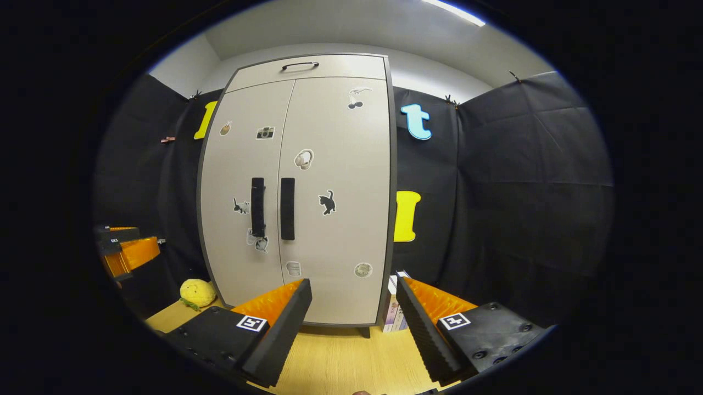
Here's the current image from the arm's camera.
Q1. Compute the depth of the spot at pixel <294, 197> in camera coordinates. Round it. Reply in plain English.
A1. Approximately 37 centimetres.

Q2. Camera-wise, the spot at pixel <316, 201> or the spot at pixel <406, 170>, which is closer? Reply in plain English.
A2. It's the spot at pixel <316, 201>.

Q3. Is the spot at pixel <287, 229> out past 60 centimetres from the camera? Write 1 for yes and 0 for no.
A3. 0

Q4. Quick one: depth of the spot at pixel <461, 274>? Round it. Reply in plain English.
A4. I'd say 86 centimetres.

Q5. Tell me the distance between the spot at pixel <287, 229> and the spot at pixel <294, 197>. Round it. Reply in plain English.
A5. Best guess: 8 centimetres.

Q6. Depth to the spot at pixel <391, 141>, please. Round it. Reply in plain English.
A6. It's roughly 37 centimetres from the lens.

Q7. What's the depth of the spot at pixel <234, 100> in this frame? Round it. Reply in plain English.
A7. The camera is 35 centimetres from the spot at pixel <234, 100>.

